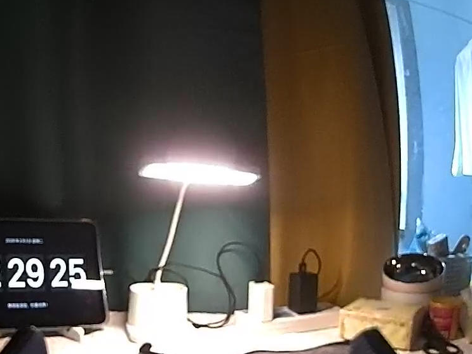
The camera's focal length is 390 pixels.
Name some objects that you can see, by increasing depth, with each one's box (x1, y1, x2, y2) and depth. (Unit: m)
yellow tissue pack: [339, 298, 428, 350]; 0.499 m
white desk lamp: [127, 161, 259, 343]; 0.592 m
white power strip: [235, 305, 340, 334]; 0.608 m
black power adapter: [287, 248, 321, 314]; 0.629 m
black bowl: [383, 254, 445, 283]; 0.634 m

